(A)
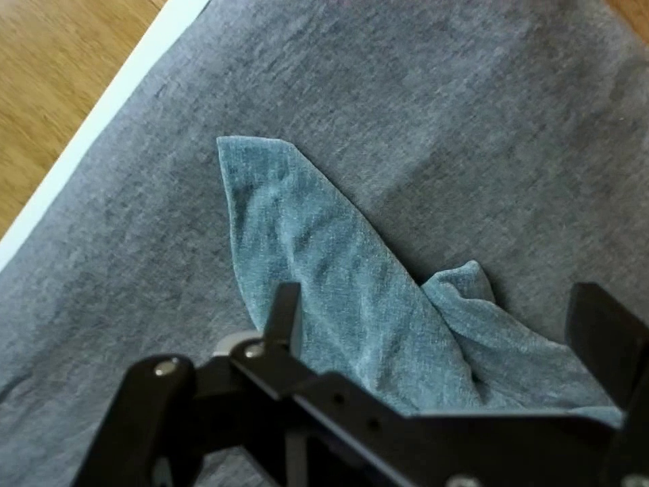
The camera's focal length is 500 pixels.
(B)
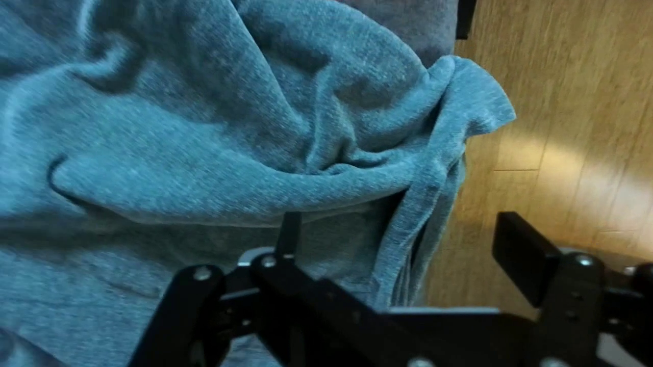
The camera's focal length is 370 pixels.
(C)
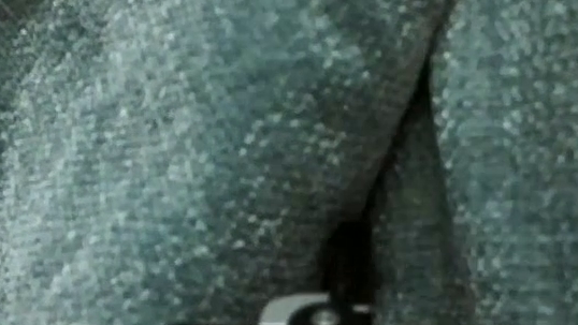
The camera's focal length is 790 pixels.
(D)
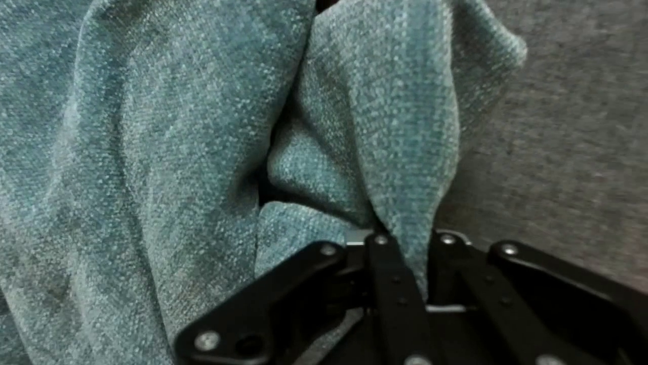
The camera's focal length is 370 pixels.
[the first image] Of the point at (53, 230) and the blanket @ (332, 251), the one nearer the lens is the blanket @ (332, 251).
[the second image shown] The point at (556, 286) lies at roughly 9.6 cm from the camera.
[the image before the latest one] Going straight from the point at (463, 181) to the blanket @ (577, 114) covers 2.5 cm.
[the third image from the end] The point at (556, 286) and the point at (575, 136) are 107.4 cm apart.
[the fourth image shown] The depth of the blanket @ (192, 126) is 18.5 cm.
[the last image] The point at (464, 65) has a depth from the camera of 16.2 cm.
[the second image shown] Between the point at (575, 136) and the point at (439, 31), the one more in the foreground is the point at (439, 31).
